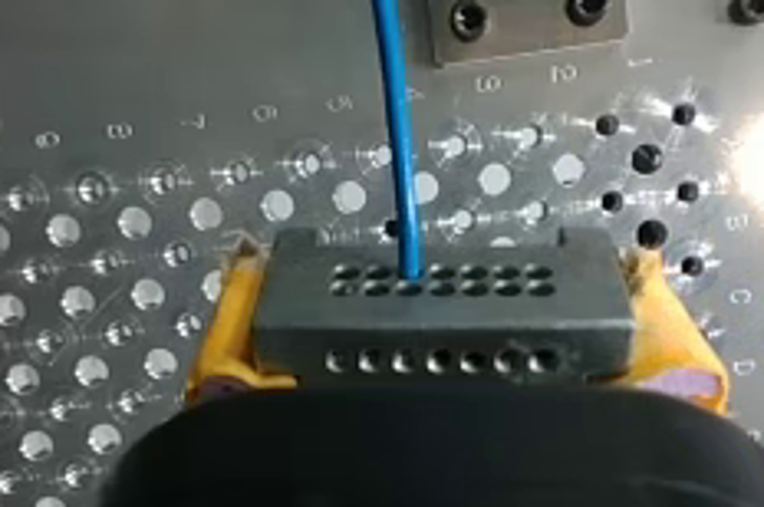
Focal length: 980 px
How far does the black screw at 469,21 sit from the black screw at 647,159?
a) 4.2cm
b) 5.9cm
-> b
